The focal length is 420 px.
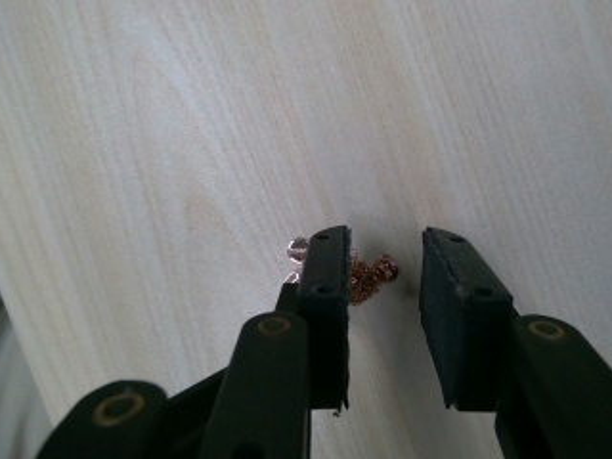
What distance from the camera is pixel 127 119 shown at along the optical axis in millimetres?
125

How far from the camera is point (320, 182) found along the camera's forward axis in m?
0.116

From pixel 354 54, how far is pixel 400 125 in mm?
23

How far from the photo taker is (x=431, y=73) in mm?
109

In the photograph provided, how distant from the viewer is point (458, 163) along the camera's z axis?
0.359 feet

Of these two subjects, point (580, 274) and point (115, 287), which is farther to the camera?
point (115, 287)

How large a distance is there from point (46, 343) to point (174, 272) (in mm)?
48

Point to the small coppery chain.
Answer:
(371, 276)

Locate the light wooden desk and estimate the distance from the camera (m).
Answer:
[530,123], 0.105 m

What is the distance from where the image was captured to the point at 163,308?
0.419 ft

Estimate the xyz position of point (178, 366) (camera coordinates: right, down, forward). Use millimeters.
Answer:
(-38, 41, 128)

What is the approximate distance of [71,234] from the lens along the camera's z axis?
131 millimetres

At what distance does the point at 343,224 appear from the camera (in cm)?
11.4

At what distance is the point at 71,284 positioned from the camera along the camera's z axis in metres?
0.132

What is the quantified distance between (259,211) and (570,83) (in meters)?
0.091

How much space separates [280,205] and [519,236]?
66 millimetres

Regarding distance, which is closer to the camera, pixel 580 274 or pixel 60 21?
pixel 580 274

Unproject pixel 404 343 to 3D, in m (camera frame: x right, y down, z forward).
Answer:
(0.028, 0.032, 0.116)
